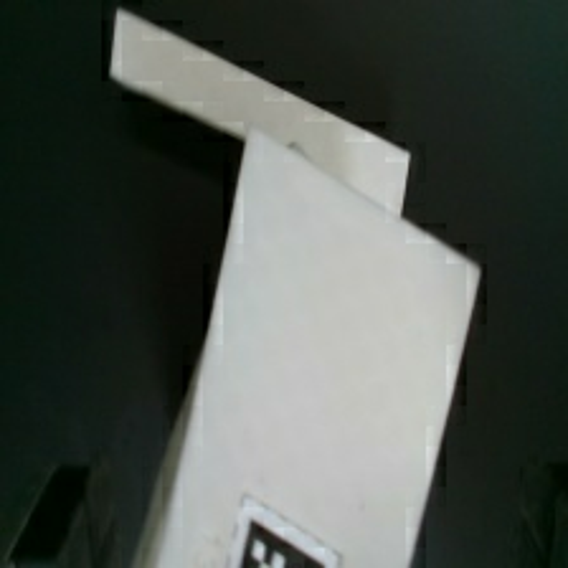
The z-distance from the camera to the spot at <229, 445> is 10 cm.
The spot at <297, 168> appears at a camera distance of 9 cm.
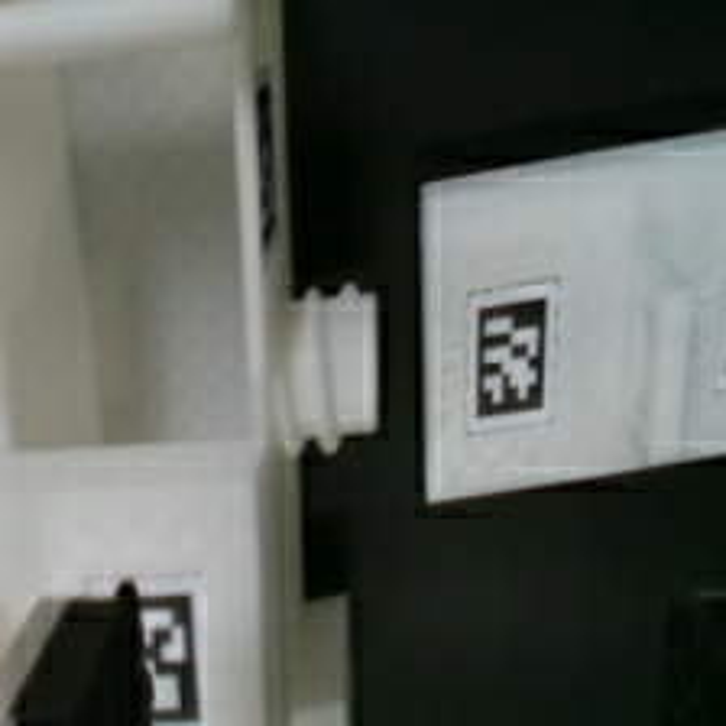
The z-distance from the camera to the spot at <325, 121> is 15 cm.
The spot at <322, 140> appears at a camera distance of 15 cm.
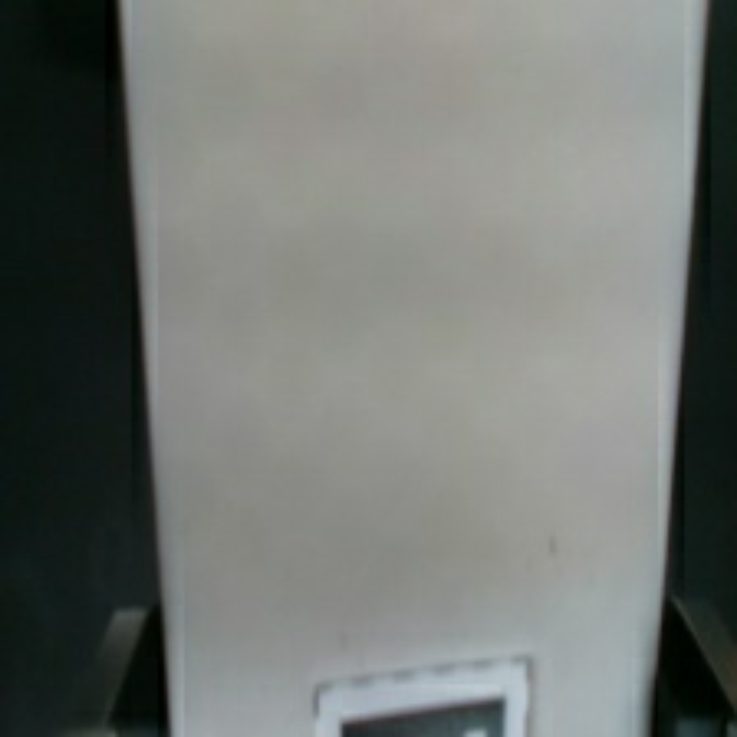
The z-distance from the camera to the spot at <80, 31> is 19 cm.
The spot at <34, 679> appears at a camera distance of 22 cm.
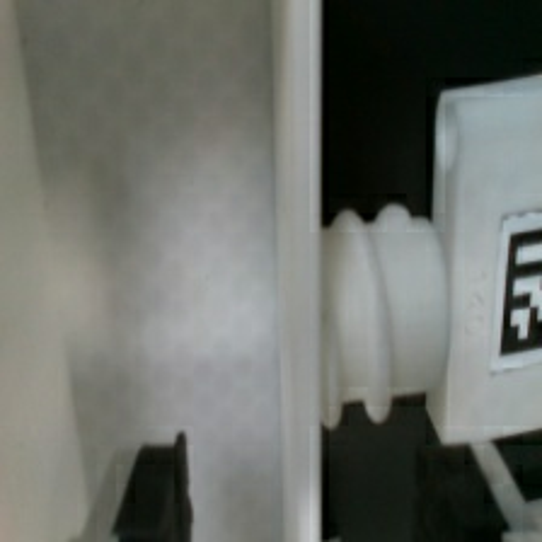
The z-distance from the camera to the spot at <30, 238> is 9 cm.
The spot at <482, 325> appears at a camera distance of 10 cm.
